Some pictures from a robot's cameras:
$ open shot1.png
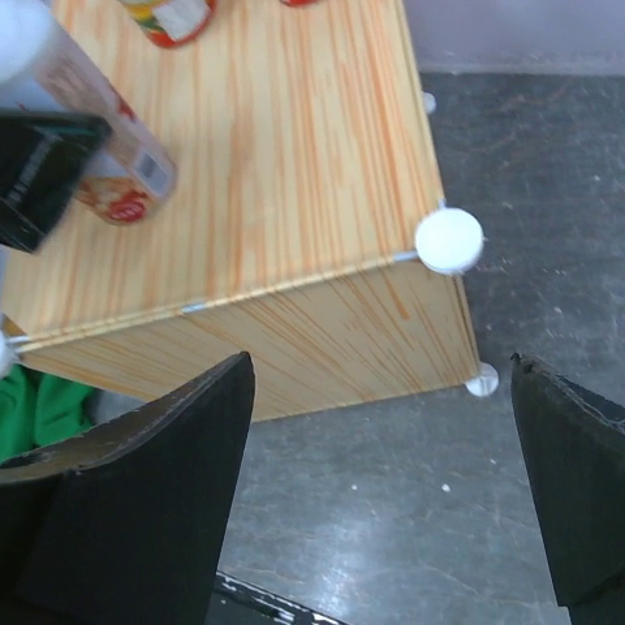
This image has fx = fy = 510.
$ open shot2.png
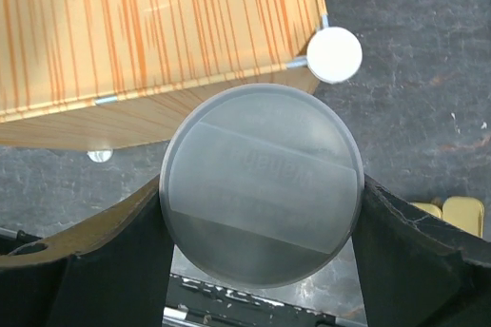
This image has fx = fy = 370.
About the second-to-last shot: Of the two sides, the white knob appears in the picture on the right.
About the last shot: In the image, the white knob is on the right.
